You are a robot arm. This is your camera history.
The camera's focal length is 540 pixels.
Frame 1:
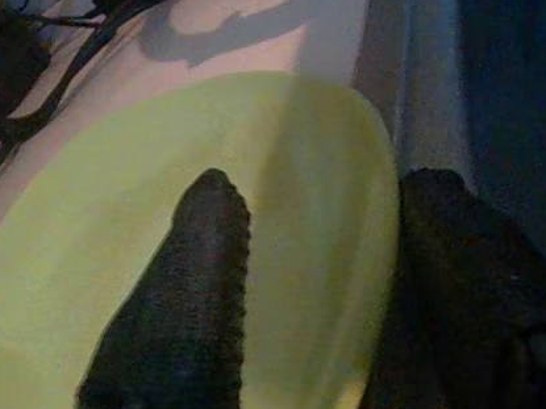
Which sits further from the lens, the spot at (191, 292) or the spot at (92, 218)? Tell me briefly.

The spot at (92, 218) is further.

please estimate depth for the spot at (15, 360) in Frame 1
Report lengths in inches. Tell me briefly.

Roughly 8.2 inches from the viewpoint.

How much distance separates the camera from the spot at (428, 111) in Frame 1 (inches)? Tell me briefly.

Looks like 5.5 inches.

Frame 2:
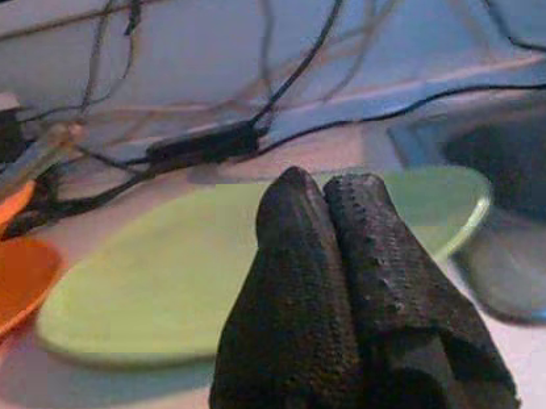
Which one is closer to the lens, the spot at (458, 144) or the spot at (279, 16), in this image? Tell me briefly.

It's the spot at (458, 144).

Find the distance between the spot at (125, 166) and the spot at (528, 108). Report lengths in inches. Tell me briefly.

Roughly 17.4 inches in a straight line.

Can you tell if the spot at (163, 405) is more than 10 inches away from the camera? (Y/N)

N

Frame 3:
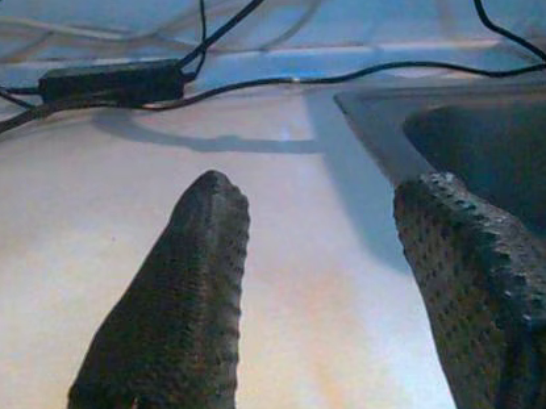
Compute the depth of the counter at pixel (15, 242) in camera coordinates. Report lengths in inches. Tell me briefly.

I'd estimate 10.0 inches.

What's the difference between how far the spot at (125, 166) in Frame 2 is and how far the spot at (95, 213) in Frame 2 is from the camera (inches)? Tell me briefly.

5.0 inches farther.

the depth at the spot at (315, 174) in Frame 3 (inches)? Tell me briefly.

Its depth is about 12.6 inches.

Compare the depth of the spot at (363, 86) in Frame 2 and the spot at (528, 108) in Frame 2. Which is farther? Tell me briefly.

the spot at (363, 86) in Frame 2

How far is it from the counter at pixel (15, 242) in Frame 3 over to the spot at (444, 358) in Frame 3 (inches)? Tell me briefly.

Just about 8.9 inches.

